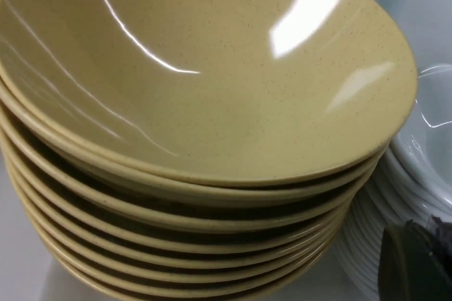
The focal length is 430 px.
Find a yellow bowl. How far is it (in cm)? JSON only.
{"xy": [225, 78], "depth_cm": 31.5}
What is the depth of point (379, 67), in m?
0.259
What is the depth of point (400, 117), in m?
0.208
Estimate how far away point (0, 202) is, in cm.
26.7
